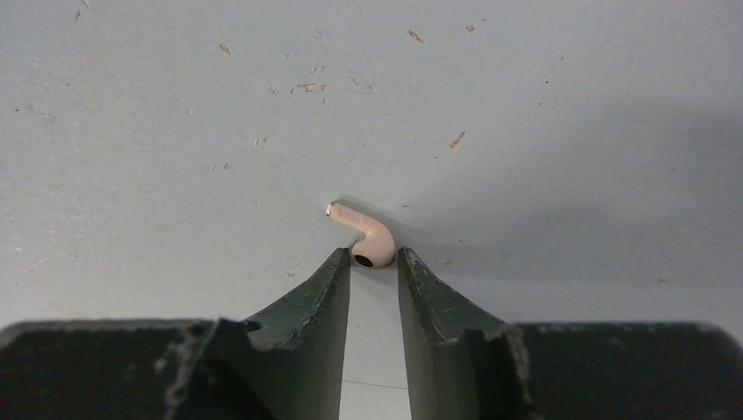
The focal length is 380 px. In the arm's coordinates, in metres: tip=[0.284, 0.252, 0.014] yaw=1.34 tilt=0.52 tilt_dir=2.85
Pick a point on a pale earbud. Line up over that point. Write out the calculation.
Pale earbud: pixel (372, 251)
Spot straight below the gripper: (373, 254)
Gap right in the image ≈ 0.000 m
Gap up in the image ≈ 0.002 m
Image right, in the arm's axes = (cos(yaw), sin(yaw)) = (cos(1.34), sin(1.34)) = (0.229, 0.973)
Image up, in the arm's axes = (-sin(yaw), cos(yaw)) = (-0.973, 0.229)
Move = gap right × image right + gap up × image up = 0.000 × (0.229, 0.973) + 0.002 × (-0.973, 0.229) = (-0.002, 0.000) m
New position = tip + move = (0.284, 0.252) + (-0.002, 0.000) = (0.282, 0.252) m
Distance to move = √((-0.002)² + 0.000²) = 0.002 m
Already lined up (within 0.02 m)? 0.002 < 0.02, so yes
